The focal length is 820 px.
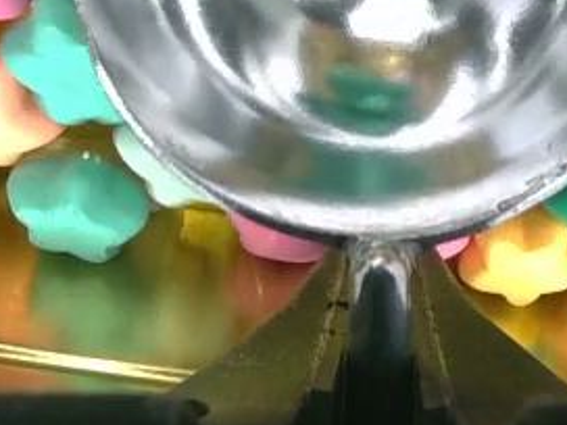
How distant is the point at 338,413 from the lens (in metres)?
0.096

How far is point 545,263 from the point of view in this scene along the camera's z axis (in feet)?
0.485

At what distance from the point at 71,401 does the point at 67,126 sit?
0.117 m

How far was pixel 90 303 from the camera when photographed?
6.28 inches

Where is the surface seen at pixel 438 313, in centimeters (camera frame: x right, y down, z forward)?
(2.0, 1.3, 10.6)

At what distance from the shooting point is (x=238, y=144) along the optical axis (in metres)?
0.126

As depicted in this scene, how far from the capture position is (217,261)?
16.6 centimetres

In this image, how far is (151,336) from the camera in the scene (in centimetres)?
15.8

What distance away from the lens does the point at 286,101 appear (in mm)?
124

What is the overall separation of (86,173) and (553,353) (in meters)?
0.096

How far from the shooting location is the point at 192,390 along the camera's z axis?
8.6 centimetres

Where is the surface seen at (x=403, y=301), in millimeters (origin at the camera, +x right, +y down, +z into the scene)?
(16, 12, 109)

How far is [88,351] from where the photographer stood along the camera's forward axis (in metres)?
0.155

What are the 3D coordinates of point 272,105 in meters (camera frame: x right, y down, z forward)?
(-0.002, -0.016, 0.125)
